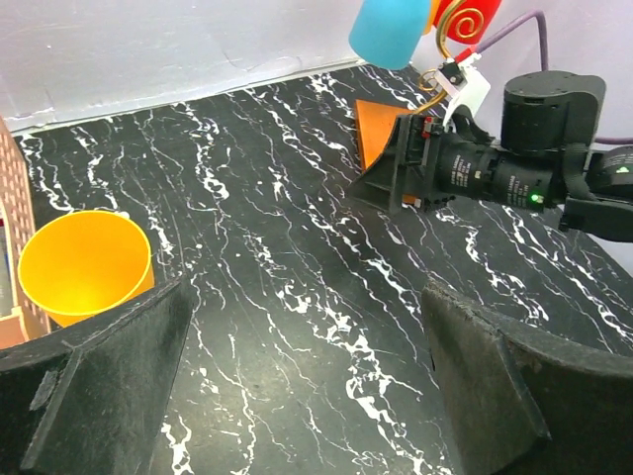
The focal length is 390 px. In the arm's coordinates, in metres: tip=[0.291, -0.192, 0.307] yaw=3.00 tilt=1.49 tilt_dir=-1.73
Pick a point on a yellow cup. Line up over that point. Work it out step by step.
Yellow cup: at (84, 264)
Going straight down, the gripper lands at: (233, 426)
Error right in the image: about -0.146 m
Error up in the image: about 0.096 m
Image right, in the arm's axes = (cos(yaw), sin(yaw)) = (cos(3.00), sin(3.00)) = (-0.990, 0.141)
Image up, in the arm's axes = (-sin(yaw), cos(yaw)) = (-0.141, -0.990)
Move = error right * image right + error up * image up = -0.146 * (-0.990, 0.141) + 0.096 * (-0.141, -0.990) = (0.131, -0.116) m
New position = tip + move = (0.291, -0.192) + (0.131, -0.116) = (0.422, -0.308) m
Distance to move = sqrt(0.131^2 + (-0.116)^2) = 0.175 m
Already lined up (within 0.02 m)? 0.175 >= 0.02, so no
